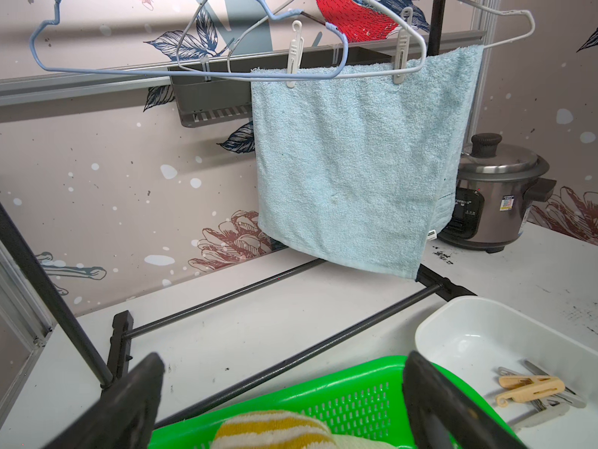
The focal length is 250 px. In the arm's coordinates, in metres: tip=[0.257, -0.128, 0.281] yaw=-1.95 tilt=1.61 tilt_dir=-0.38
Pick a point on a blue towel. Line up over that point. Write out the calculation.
Blue towel: pixel (358, 142)
Going straight down, the gripper lands: below the picture
Gap right in the picture ≈ 0.119 m
Gap up in the picture ≈ 0.331 m
Picture right, in the arm's axes = (cos(yaw), sin(yaw)) = (cos(-1.95), sin(-1.95)) = (-0.370, -0.929)
Picture up, in the arm's axes = (-sin(yaw), cos(yaw)) = (0.929, -0.370)
Move = gap right · picture right + gap up · picture up = 0.119 · (-0.370, -0.929) + 0.331 · (0.929, -0.370) = (0.263, -0.233) m
Target = tip + move = (0.257, -0.128) + (0.263, -0.233) = (0.520, -0.361) m
Length of the move = √(0.263² + (-0.233)²) = 0.351 m
Lined up before moving (within 0.02 m)? 0.351 ≥ 0.02, so no
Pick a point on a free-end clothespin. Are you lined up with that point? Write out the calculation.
Free-end clothespin: pixel (538, 388)
Going straight down, the gripper lands: below the picture
Gap right in the picture ≈ 0.276 m
Gap up in the picture ≈ 0.128 m
Picture right, in the arm's axes = (cos(yaw), sin(yaw)) = (cos(-1.95), sin(-1.95)) = (-0.370, -0.929)
Picture up, in the arm's axes = (-sin(yaw), cos(yaw)) = (0.929, -0.370)
Move = gap right · picture right + gap up · picture up = 0.276 · (-0.370, -0.929) + 0.128 · (0.929, -0.370) = (0.017, -0.304) m
Target = tip + move = (0.257, -0.128) + (0.017, -0.304) = (0.274, -0.432) m
Length of the move = √(0.017² + (-0.304)²) = 0.304 m
Lined up (within 0.02 m)? 0.304 ≥ 0.02, so no
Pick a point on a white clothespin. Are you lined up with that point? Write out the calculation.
White clothespin: pixel (296, 44)
Going straight down, the gripper lands: below the picture
Gap right in the picture ≈ 0.036 m
Gap up in the picture ≈ 0.334 m
Picture right, in the arm's axes = (cos(yaw), sin(yaw)) = (cos(-1.95), sin(-1.95)) = (-0.370, -0.929)
Picture up, in the arm's axes = (-sin(yaw), cos(yaw)) = (0.929, -0.370)
Move = gap right · picture right + gap up · picture up = 0.036 · (-0.370, -0.929) + 0.334 · (0.929, -0.370) = (0.297, -0.157) m
Target = tip + move = (0.257, -0.128) + (0.297, -0.157) = (0.554, -0.285) m
Length of the move = √(0.297² + (-0.157)²) = 0.336 m
Lined up (within 0.02 m)? 0.336 ≥ 0.02, so no
